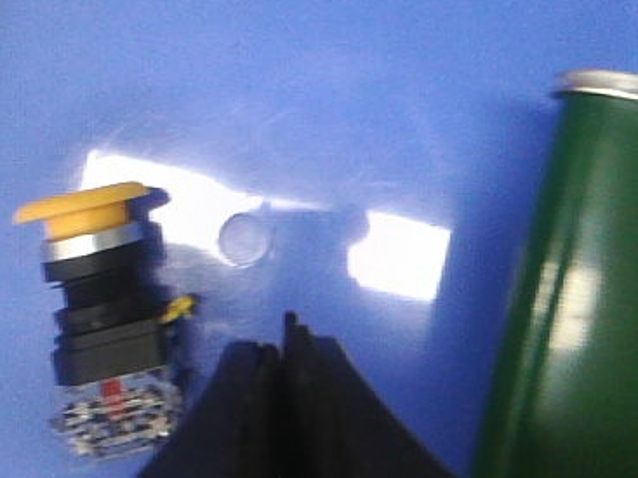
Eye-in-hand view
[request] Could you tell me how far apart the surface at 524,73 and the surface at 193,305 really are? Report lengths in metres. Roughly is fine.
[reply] ~0.12 metres
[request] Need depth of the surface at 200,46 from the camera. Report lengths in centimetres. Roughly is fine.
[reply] ~27 centimetres
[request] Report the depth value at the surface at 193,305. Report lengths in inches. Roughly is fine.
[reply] ~11 inches
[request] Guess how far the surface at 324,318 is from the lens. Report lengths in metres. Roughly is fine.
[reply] ~0.27 metres
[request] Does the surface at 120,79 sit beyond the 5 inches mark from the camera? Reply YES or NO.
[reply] YES
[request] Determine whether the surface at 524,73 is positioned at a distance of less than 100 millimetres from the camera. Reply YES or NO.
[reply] NO
